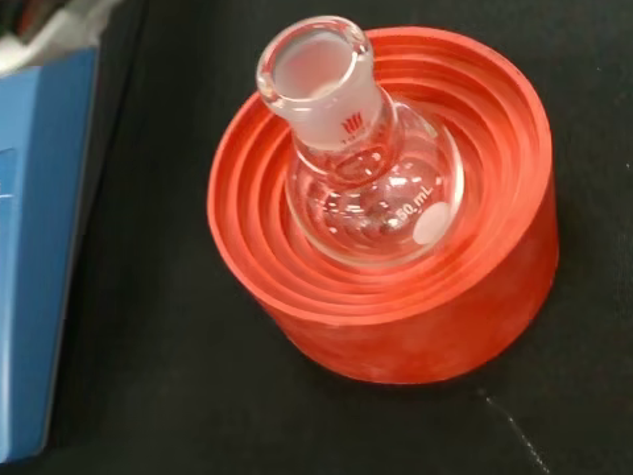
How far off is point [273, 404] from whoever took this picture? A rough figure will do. 25 cm
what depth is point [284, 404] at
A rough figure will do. 24 cm
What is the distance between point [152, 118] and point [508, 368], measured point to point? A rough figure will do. 17 cm
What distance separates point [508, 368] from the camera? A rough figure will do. 23 cm
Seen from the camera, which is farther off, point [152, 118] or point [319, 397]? point [152, 118]
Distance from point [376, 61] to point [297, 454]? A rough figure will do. 12 cm
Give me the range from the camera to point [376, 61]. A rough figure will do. 24 cm
